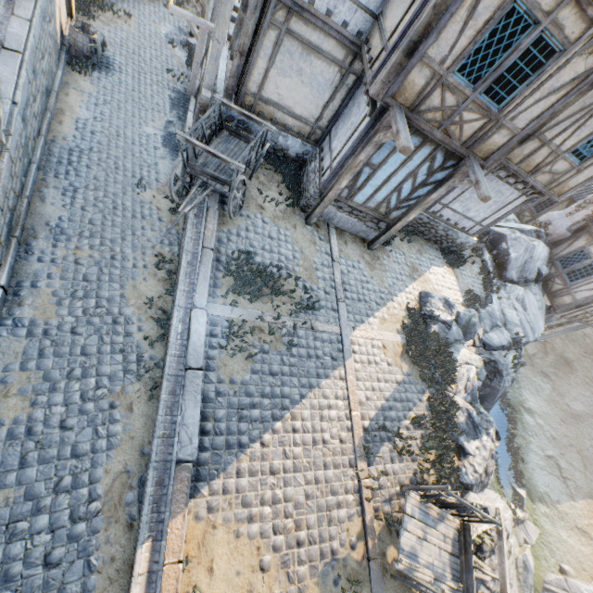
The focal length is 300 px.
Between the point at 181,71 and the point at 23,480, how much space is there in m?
17.9

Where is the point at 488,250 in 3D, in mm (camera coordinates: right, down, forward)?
(9762, -2329, 15055)

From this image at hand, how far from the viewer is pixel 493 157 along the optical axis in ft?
25.6

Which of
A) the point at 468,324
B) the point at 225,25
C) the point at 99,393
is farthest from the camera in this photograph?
the point at 468,324

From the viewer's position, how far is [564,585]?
19.3 metres

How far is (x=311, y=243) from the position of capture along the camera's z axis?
9.52 meters

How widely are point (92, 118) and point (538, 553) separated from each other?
35579 mm

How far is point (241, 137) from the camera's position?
8617 mm

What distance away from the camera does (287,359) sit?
24.0ft

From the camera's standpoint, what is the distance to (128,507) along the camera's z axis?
17.3 ft

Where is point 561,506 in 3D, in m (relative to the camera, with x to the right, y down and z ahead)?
(20.79, 16.43, 23.22)

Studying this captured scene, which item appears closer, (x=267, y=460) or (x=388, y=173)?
(x=267, y=460)

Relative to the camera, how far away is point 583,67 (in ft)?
19.8

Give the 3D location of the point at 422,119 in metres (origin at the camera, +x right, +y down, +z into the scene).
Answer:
(2.98, -4.19, 7.03)

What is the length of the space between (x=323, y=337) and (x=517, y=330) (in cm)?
980

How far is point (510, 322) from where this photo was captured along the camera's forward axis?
12.8 m

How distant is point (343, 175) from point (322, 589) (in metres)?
9.18

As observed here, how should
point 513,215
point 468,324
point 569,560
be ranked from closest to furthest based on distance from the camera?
1. point 468,324
2. point 513,215
3. point 569,560

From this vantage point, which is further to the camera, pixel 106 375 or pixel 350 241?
pixel 350 241

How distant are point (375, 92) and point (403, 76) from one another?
23.7 inches

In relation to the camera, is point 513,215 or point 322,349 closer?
point 322,349

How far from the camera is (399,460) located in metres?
7.59

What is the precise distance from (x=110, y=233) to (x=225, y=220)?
3.31 meters
